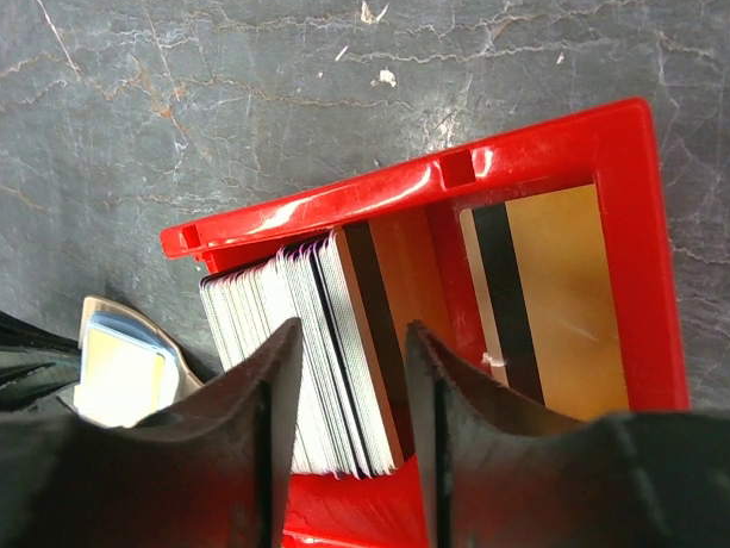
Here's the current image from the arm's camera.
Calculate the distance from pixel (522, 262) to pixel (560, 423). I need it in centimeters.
About 11.1 cm
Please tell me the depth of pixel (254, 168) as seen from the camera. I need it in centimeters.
About 22.8 cm
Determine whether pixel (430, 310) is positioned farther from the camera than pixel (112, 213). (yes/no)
No
